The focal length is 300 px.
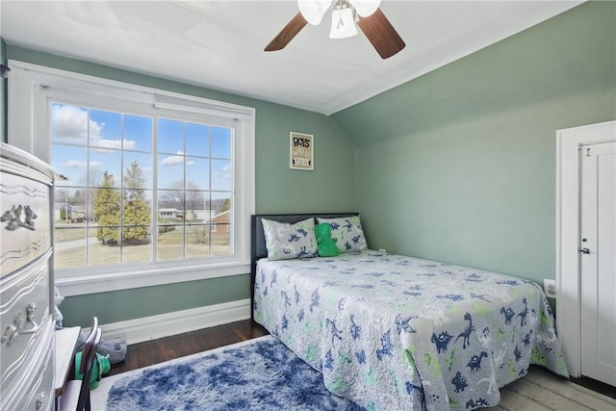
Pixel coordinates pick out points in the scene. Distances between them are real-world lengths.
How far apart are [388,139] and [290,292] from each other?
7.11 ft

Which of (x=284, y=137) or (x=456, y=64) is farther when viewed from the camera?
(x=284, y=137)

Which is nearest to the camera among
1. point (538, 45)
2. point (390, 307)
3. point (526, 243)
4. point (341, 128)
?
point (390, 307)

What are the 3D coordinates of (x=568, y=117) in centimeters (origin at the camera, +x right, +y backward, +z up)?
(186, -213, 63)

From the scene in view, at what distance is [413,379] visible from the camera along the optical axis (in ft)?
4.69

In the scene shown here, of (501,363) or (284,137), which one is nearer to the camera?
(501,363)

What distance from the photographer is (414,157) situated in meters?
3.31

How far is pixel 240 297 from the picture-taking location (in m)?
3.22

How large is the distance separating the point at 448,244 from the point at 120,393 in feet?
9.56

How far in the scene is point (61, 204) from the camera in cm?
247

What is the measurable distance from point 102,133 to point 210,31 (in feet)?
4.56

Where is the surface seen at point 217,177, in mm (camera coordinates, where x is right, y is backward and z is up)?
(-975, -3203, 299)

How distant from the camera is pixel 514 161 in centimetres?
245

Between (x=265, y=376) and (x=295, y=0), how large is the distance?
8.04 ft

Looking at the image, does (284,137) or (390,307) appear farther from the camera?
(284,137)

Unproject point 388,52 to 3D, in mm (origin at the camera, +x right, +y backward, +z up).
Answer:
(461, -1716, 879)

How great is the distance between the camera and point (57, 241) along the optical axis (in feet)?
8.00

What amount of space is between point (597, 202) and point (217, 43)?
2892 millimetres

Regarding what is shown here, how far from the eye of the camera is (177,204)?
297 cm

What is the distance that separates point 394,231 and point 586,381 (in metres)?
1.96

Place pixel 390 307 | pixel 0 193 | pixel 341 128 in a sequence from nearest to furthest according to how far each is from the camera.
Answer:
pixel 0 193, pixel 390 307, pixel 341 128

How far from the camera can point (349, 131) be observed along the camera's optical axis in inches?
154

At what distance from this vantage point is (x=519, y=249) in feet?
7.93
